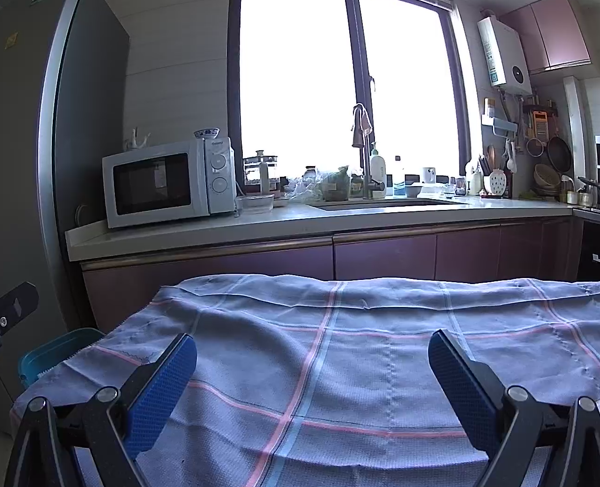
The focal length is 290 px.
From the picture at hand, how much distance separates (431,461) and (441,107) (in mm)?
1881

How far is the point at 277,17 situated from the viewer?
121.5 centimetres

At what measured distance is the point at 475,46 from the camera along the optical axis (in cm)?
130.1

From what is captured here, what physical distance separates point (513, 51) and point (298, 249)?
6.642ft

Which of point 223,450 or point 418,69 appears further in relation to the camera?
point 418,69

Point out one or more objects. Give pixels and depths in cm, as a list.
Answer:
- checked cloth (356,375): 24.9 cm

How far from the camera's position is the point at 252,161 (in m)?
1.146

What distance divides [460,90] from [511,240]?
3.821ft

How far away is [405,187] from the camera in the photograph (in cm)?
133.1

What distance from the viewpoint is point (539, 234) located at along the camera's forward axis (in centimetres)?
97.3

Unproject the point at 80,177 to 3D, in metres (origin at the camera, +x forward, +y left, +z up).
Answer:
(0.710, 0.713, 0.223)

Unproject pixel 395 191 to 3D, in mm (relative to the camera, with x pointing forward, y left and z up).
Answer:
(1329, -461, 254)

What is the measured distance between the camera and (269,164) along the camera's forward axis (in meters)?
1.134

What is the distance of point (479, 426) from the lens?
0.191 ft

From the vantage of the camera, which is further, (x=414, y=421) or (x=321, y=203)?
(x=321, y=203)

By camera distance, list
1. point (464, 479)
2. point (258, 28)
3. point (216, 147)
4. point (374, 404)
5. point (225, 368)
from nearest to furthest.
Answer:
point (464, 479), point (374, 404), point (225, 368), point (216, 147), point (258, 28)

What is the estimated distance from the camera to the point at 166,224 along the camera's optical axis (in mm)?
839

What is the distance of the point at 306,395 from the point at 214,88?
129.9 cm
